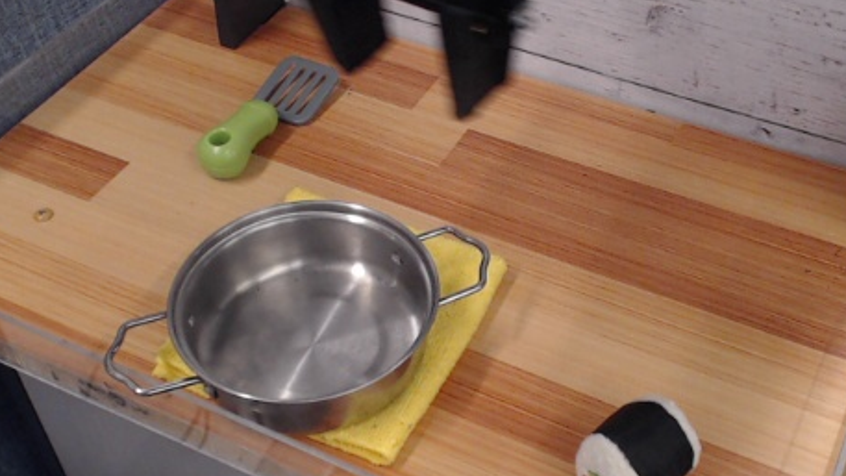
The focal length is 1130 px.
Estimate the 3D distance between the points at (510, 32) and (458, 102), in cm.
3.9
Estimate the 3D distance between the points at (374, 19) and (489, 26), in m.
0.073
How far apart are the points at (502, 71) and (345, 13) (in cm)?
6.2
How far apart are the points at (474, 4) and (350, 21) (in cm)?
7.3
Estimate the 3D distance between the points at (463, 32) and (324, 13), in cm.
6.8
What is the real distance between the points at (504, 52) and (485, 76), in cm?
1.1
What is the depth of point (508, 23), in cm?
36.6
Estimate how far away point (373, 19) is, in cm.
42.9
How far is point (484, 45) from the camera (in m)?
0.375
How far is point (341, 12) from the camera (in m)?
0.412
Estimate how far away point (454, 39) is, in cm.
37.3
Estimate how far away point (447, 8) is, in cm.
36.6
